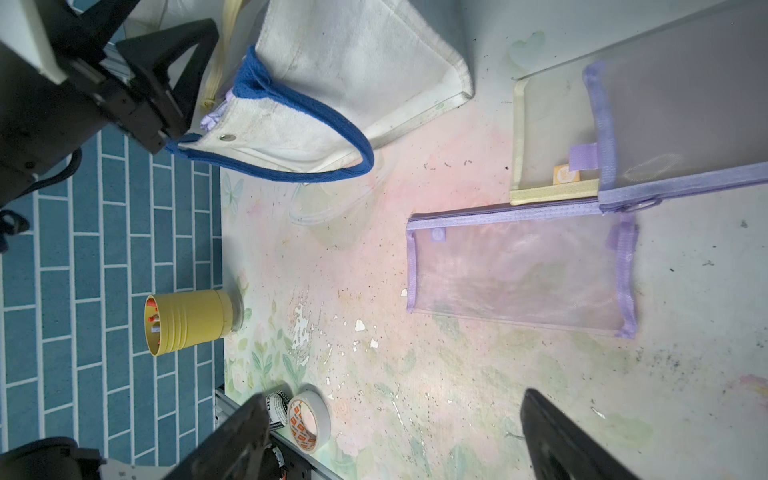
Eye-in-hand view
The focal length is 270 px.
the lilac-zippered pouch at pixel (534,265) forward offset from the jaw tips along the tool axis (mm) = 181
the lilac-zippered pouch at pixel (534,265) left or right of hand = right
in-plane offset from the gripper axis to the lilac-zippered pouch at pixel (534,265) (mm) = right: 150, then down: 51
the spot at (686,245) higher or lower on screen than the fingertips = higher
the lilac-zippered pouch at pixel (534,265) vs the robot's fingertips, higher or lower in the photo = higher
